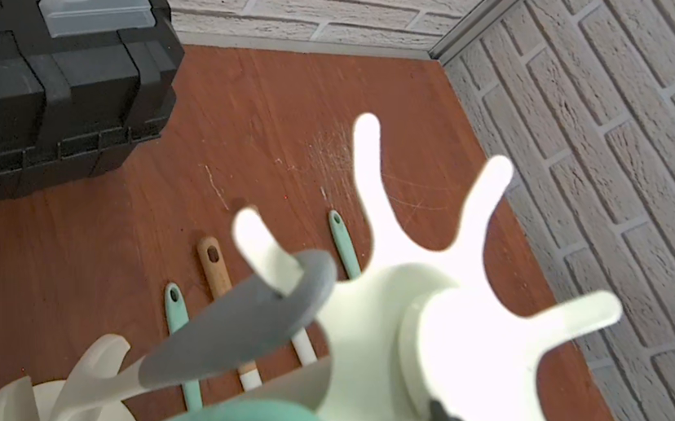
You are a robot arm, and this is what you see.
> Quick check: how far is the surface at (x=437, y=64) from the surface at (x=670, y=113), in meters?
0.325 m or so.
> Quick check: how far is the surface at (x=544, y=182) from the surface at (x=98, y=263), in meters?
0.660 m or so.
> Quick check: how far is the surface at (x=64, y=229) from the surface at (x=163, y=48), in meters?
0.189 m or so.
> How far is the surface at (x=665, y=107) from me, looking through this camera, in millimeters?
The surface at (x=665, y=107) sits about 742 mm away.
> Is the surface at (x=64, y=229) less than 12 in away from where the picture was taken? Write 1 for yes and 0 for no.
0
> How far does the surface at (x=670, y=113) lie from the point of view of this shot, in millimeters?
About 740 mm from the camera.
